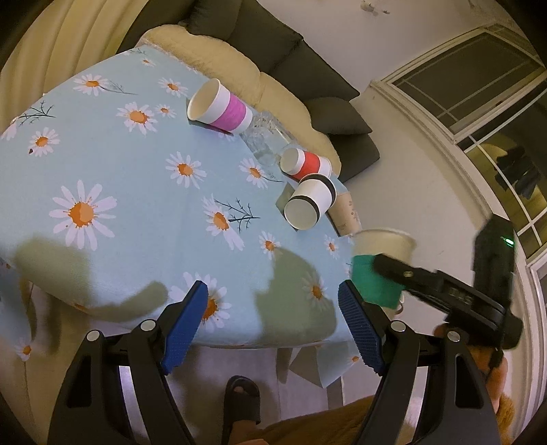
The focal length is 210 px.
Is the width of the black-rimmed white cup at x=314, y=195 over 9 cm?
No.

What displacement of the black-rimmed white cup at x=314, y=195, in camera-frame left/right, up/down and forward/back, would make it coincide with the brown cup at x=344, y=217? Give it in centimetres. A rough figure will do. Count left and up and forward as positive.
-9, -3, 12

